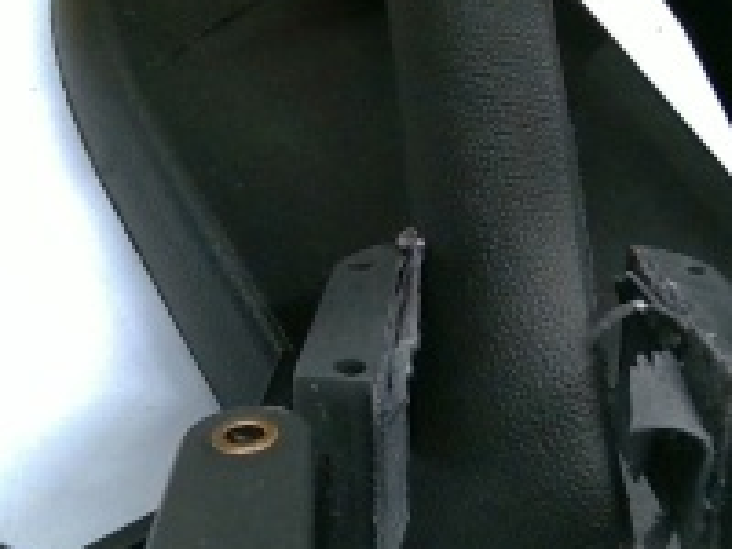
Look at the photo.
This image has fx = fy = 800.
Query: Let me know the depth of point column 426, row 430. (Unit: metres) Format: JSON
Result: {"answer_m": 0.090}
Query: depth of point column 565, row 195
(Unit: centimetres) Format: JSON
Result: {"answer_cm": 9.3}
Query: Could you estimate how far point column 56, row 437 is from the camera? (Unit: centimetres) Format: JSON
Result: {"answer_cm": 12.3}
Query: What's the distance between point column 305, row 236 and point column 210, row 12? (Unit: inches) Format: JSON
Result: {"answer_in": 2.5}
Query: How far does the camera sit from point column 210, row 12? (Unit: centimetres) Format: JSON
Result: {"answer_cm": 17.5}
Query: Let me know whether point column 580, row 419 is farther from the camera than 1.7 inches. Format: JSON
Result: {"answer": true}
